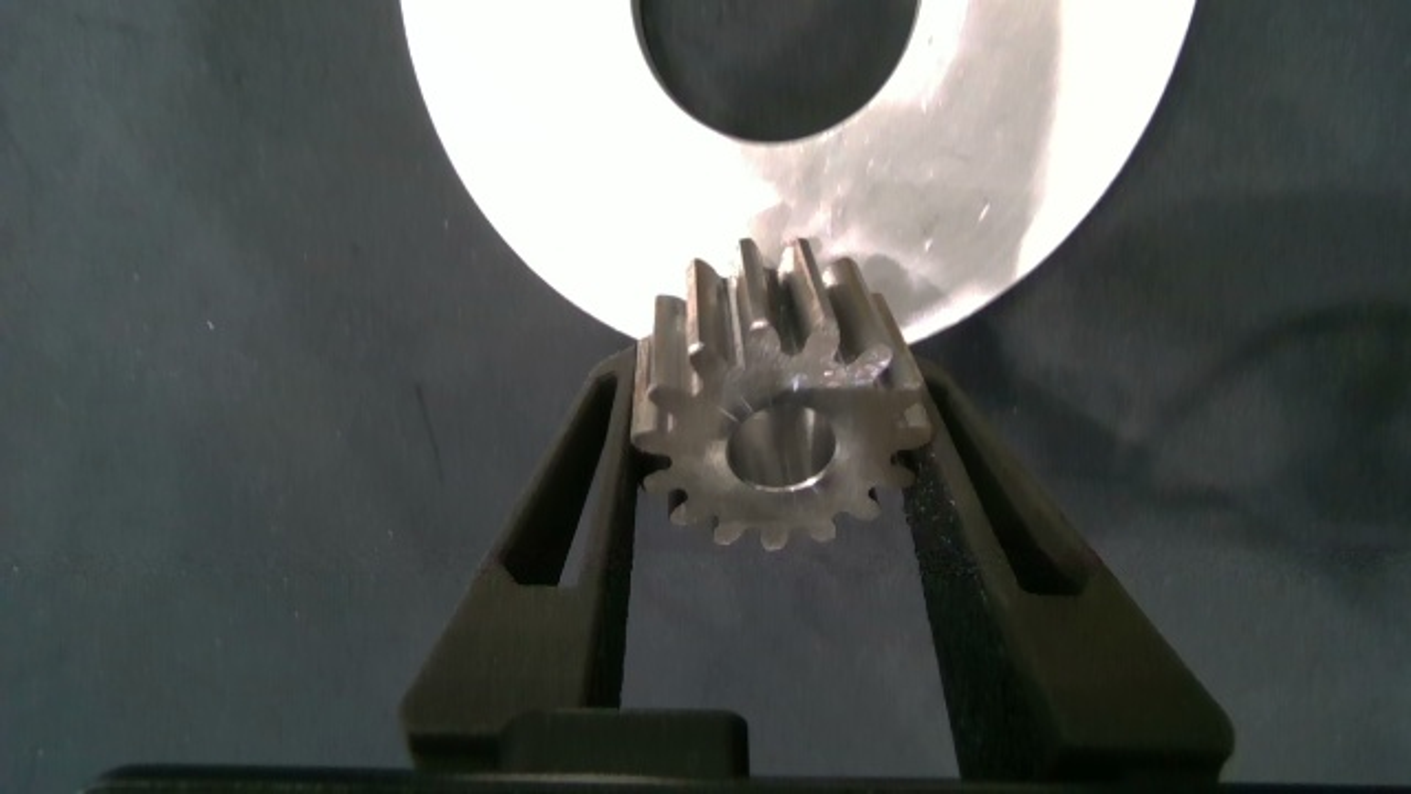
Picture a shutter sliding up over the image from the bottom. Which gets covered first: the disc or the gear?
the gear
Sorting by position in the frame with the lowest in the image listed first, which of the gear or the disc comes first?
the gear
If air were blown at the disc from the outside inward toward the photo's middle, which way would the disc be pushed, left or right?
left
